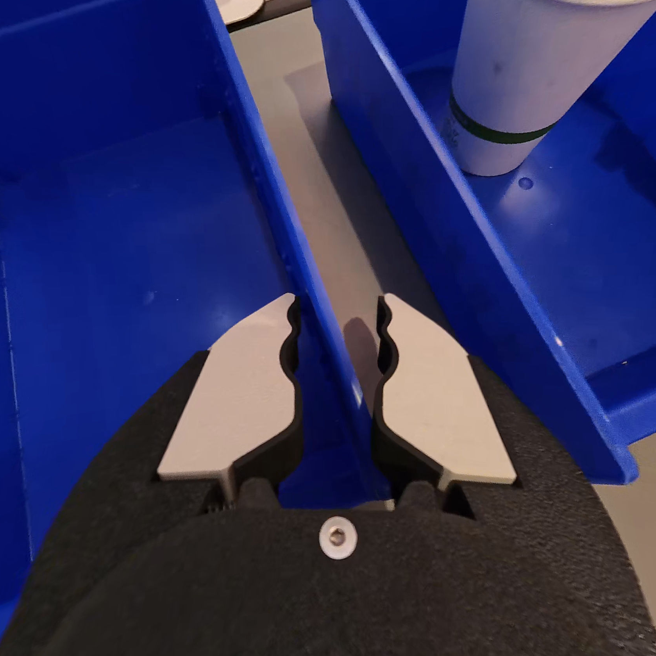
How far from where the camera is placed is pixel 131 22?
0.596 ft

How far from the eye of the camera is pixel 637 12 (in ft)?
0.36

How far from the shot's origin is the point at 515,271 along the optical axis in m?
0.10

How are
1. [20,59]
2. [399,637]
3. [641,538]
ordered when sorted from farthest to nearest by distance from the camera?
[20,59]
[641,538]
[399,637]

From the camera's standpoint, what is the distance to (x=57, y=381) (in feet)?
0.68

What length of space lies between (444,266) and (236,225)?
0.14 m

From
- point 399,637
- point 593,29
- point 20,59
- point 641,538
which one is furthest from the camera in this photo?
point 20,59

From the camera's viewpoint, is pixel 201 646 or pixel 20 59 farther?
pixel 20 59

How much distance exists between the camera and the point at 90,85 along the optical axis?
20.5 cm

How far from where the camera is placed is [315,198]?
22.2 cm

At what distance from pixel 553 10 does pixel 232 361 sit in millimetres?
175

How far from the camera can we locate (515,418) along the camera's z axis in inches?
2.90

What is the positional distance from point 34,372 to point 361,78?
259 mm

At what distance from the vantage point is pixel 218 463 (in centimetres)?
6.6

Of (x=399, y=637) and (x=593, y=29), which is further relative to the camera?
(x=593, y=29)

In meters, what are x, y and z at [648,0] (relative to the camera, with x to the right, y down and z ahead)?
(0.116, -0.118, 0.103)

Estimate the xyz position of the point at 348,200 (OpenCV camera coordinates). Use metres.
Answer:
(0.015, -0.092, 0.220)

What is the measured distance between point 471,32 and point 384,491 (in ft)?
0.68

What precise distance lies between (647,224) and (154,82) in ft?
1.13

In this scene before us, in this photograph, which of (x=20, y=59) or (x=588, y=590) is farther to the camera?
(x=20, y=59)

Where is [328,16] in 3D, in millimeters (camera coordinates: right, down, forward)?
(1, -168, 163)

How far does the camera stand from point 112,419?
0.20 metres

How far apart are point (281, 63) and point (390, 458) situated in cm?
30.9
